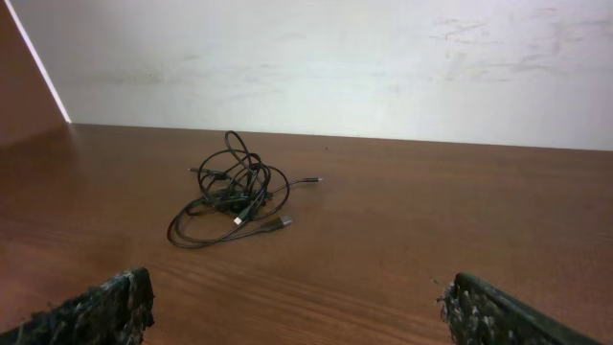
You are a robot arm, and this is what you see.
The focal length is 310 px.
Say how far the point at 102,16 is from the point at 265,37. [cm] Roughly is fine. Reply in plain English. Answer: Approximately 43 cm.
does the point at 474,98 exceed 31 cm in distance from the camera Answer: Yes
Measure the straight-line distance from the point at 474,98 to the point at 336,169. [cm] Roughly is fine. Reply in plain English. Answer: 27 cm or so.
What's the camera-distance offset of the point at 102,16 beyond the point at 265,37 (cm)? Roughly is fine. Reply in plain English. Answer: Just about 11 cm.
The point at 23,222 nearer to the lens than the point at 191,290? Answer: No
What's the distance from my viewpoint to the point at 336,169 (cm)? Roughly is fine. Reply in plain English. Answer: Maybe 53 cm.
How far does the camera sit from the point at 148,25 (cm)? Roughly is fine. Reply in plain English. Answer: It's roughly 69 cm from the lens.
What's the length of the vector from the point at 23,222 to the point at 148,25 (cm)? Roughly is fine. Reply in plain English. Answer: ~47 cm
